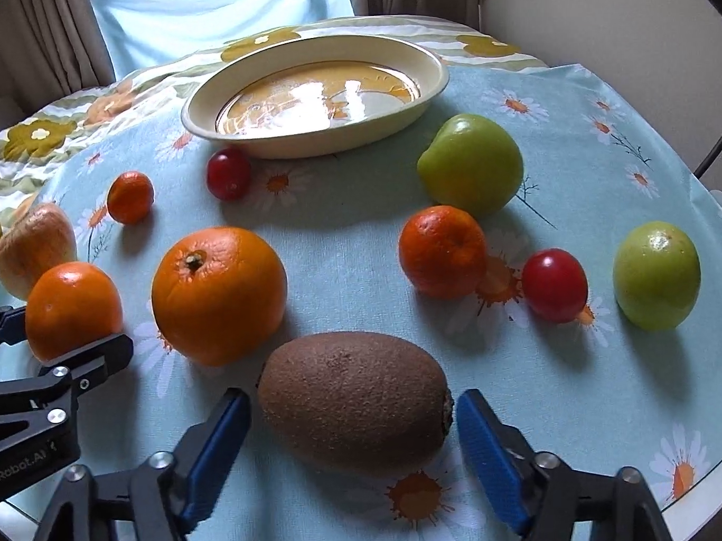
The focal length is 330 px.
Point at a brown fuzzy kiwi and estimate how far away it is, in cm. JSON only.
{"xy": [363, 402], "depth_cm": 8.9}
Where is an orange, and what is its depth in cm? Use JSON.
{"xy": [219, 286], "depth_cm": 10.3}
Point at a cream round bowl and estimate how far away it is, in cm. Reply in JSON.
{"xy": [202, 112], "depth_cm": 19.9}
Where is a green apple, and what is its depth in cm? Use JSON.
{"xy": [471, 167], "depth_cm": 12.5}
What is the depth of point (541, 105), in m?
0.22
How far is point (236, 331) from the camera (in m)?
0.11
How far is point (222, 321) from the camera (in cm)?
10.5
